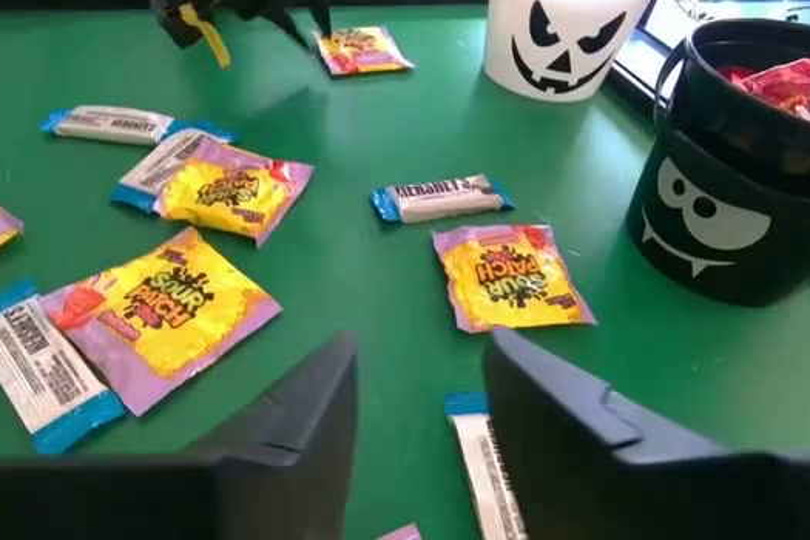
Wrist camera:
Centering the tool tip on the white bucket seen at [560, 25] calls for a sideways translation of 13.1 cm to the right.
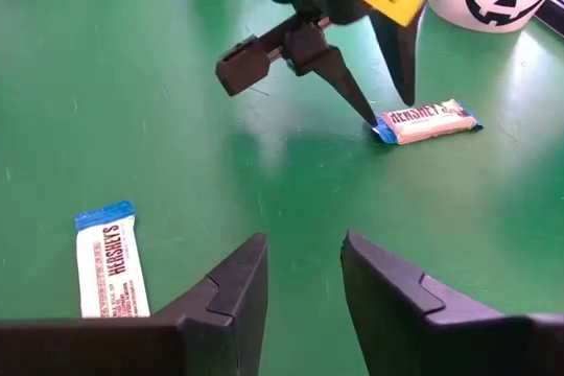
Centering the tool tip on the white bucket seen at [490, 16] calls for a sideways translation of 21.0 cm to the right.
